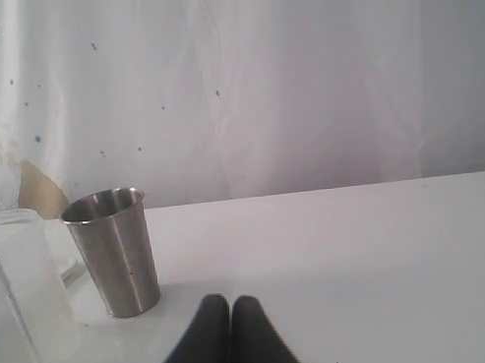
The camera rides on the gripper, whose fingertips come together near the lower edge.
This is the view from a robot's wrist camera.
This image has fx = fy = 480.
**What is the forward (approach-axis) distance from the jaw tips to the tall tapered stainless steel tumbler in cm? Digits only.**
33.2

**Left or right: which way must the jaws travel to line up with the frosted plastic cup at <11, 235>?**
left

**How far forward along the tool axis does the frosted plastic cup at <11, 235> sit relative to the gripper's fingertips in cm? Digits only.**
30.6

**Is the tall tapered stainless steel tumbler right of the gripper or left of it?**
left

